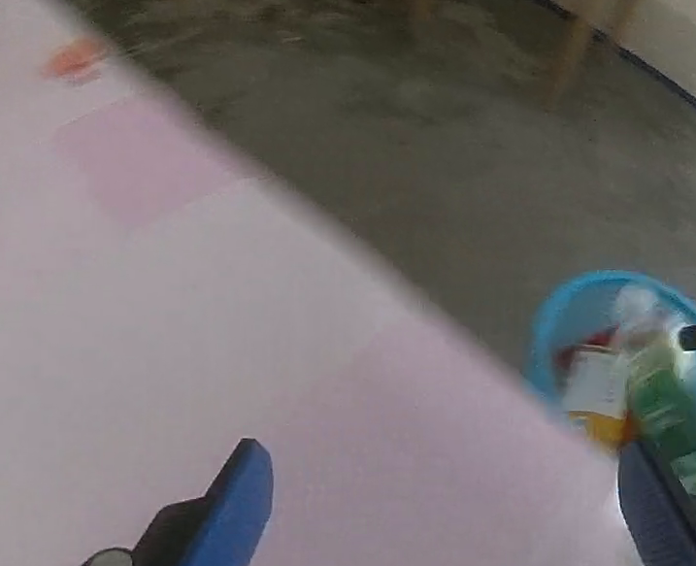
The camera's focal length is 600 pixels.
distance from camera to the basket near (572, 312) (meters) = 0.62
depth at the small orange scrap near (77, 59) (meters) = 0.33
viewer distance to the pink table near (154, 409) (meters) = 0.20
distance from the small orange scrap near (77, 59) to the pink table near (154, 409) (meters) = 0.24
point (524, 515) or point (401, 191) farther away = point (401, 191)
